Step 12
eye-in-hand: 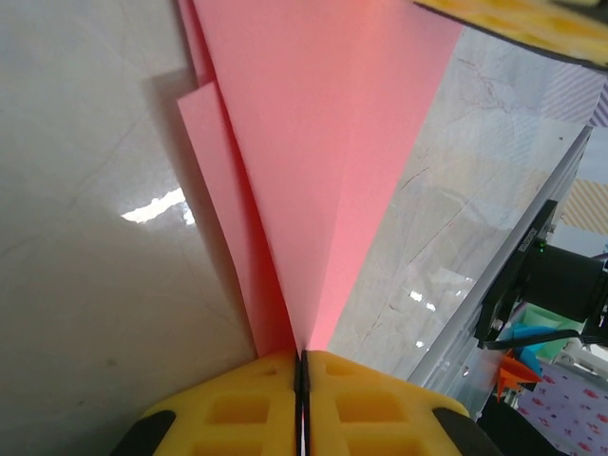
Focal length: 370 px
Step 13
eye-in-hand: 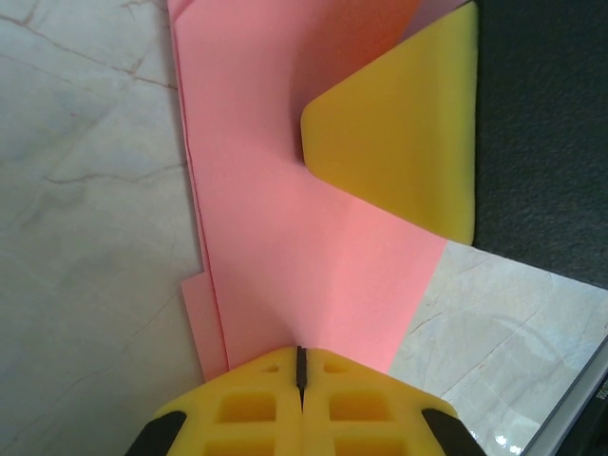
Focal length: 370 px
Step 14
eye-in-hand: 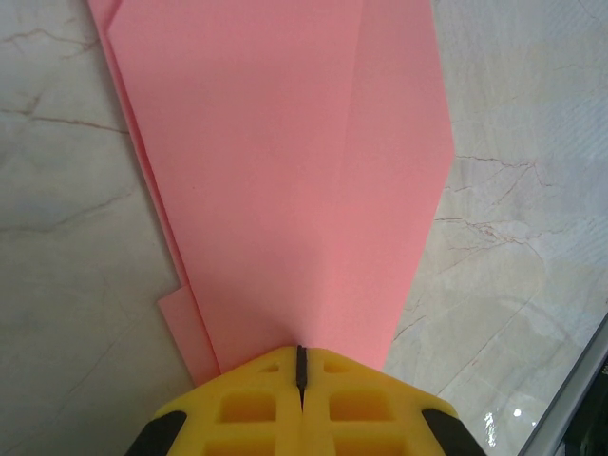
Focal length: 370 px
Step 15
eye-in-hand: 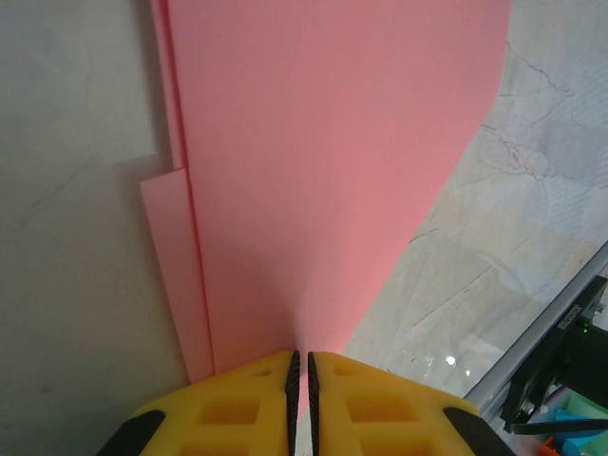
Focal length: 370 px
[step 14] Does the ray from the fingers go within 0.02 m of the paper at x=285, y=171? no
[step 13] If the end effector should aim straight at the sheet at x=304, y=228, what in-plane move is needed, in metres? That's 0.001 m right and 0.033 m up.
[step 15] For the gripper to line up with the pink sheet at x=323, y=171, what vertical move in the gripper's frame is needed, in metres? It's 0.048 m up.
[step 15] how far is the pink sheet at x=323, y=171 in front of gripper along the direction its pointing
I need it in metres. 0.009 m more.
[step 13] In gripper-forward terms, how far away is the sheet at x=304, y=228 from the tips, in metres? About 0.013 m along the axis.
